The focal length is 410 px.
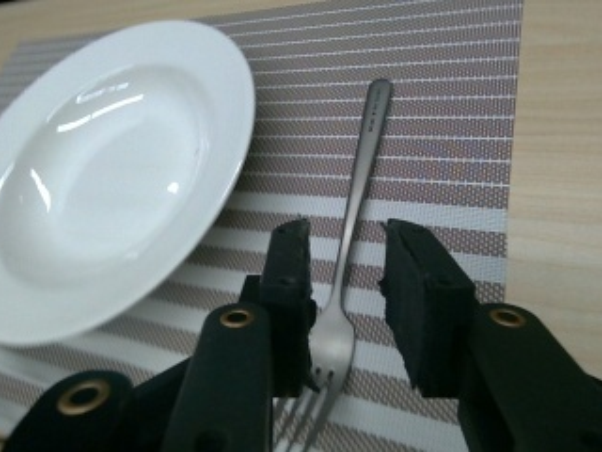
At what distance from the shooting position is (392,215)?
7.63 inches

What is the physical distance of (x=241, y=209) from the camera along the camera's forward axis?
0.743 ft

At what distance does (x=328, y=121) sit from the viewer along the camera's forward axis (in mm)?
232

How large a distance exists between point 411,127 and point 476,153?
3.7 cm

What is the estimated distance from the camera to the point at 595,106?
0.596 ft

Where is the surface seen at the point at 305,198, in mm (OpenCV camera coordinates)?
(3, -14, 215)

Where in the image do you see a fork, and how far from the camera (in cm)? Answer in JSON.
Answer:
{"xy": [333, 338], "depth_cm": 17.7}

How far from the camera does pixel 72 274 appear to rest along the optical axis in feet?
0.767

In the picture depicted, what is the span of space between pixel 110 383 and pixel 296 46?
0.252 meters

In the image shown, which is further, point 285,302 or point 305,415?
point 305,415

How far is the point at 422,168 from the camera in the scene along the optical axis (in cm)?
19.9

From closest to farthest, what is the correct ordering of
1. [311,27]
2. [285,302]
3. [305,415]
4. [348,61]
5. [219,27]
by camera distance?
[285,302], [305,415], [348,61], [311,27], [219,27]

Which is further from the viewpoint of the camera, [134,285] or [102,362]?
[102,362]

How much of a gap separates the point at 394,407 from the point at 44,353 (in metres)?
0.195

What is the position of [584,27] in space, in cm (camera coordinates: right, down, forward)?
(14.3, -10.0, 20.1)

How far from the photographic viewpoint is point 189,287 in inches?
8.54

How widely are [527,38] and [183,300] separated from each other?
22.6 cm

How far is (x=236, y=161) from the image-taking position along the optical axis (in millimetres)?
194
